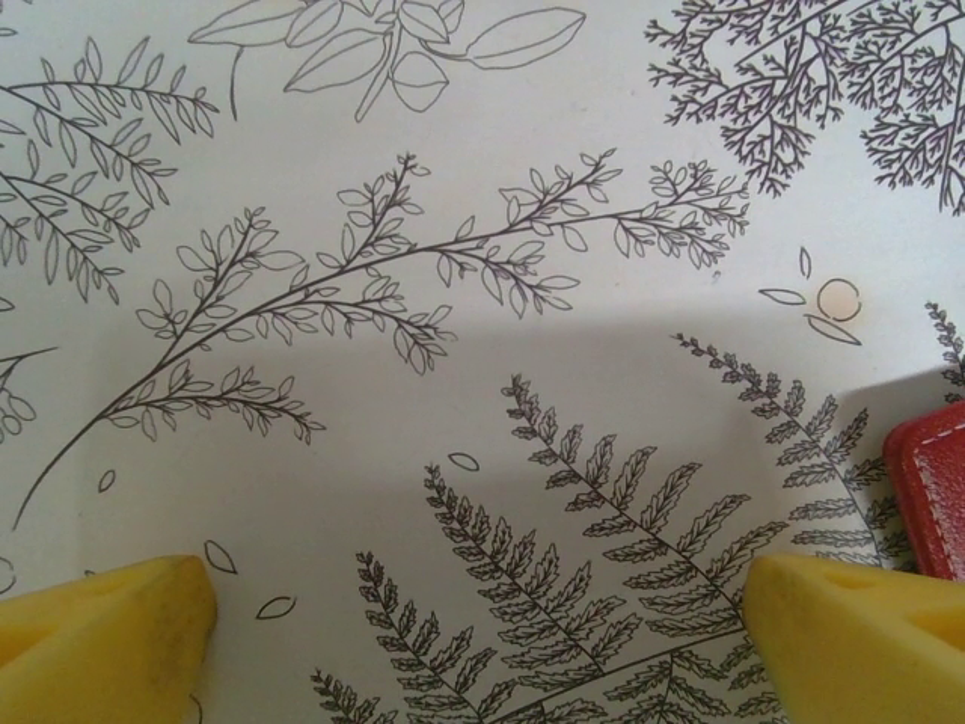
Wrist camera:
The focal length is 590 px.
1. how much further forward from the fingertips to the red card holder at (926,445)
About 0.008 m
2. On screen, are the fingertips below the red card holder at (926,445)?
Yes
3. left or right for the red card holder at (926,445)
Right
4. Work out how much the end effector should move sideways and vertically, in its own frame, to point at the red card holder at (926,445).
Right 0.067 m, up 0.020 m
